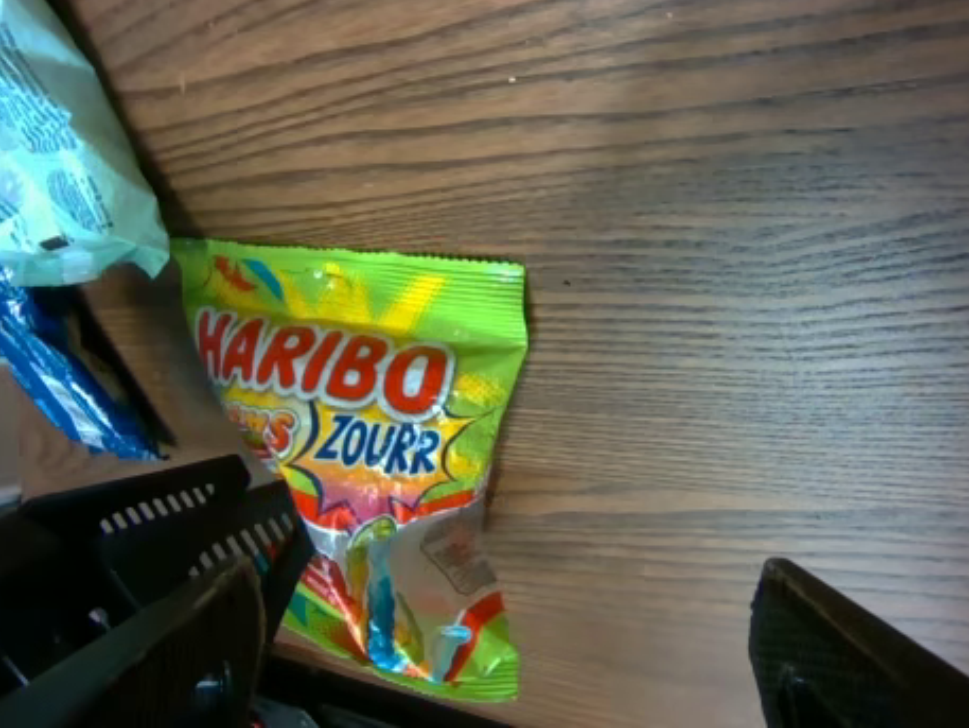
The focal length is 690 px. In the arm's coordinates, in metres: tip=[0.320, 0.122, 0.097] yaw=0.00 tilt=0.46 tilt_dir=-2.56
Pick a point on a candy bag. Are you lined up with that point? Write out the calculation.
Candy bag: pixel (365, 344)
Going straight down, the gripper lands at: (669, 235)
Offset right in the picture ≈ -0.089 m
Offset up in the picture ≈ -0.054 m
Picture right, in the arm's axes = (cos(yaw), sin(yaw)) = (cos(0.00), sin(0.00)) = (1.000, 0.000)
Picture up, in the arm's axes = (-sin(yaw), cos(yaw)) = (0.000, 1.000)
Move = offset right × picture right + offset up × picture up = -0.089 × (1.000, 0.000) + (-0.054) × (0.000, 1.000) = (-0.089, -0.054) m
Target = tip + move = (0.320, 0.122) + (-0.089, -0.054) = (0.231, 0.068) m
Length of the move = √((-0.089)² + (-0.054)²) = 0.104 m
Lined up (within 0.02 m)? 0.104 ≥ 0.02, so no
